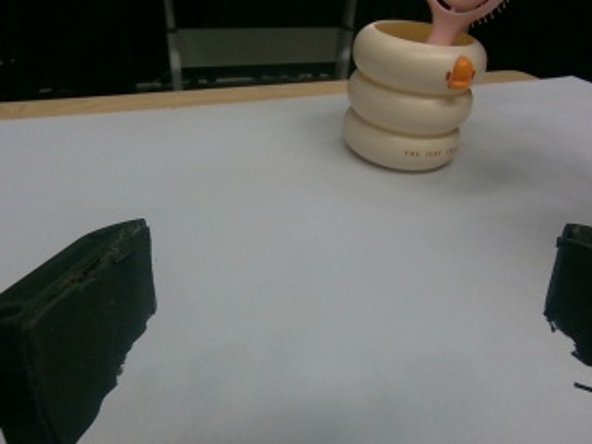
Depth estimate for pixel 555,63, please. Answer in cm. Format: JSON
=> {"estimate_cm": 97.8}
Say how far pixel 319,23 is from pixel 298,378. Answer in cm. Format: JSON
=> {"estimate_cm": 186.5}
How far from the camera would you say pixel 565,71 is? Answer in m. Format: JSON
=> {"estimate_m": 0.951}
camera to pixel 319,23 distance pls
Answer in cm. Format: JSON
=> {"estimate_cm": 177.8}
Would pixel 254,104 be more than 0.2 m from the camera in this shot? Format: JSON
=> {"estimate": true}
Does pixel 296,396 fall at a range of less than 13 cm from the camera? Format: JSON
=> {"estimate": false}
